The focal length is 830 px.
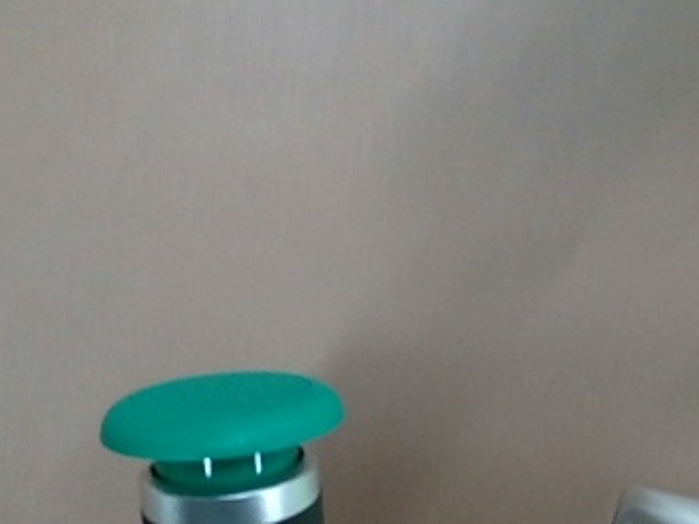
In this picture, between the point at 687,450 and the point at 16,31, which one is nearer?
the point at 16,31

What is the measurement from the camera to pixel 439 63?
1.003 ft

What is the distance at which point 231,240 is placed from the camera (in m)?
0.305

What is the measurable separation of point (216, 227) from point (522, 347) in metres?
0.123

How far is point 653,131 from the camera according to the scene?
312mm

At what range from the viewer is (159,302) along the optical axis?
30.5 centimetres

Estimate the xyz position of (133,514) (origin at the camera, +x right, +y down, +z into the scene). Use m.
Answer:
(-0.083, 0.097, 0.306)

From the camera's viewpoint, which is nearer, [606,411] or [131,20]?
[131,20]

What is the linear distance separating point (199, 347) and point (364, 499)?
85 millimetres

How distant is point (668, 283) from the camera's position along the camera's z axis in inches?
12.44

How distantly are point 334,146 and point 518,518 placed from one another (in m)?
0.159

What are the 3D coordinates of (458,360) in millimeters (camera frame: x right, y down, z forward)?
(41, 38, 313)

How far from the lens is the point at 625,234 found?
31.4cm

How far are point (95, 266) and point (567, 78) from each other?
0.607ft

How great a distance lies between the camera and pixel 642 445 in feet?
1.048

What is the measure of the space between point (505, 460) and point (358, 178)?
12.2 centimetres

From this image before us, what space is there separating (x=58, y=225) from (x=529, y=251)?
0.174 meters

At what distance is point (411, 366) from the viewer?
31.2 cm

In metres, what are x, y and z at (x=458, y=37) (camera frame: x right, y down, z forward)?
(0.038, -0.079, 0.306)

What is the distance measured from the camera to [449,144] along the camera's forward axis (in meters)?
0.308

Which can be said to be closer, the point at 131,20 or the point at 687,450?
the point at 131,20
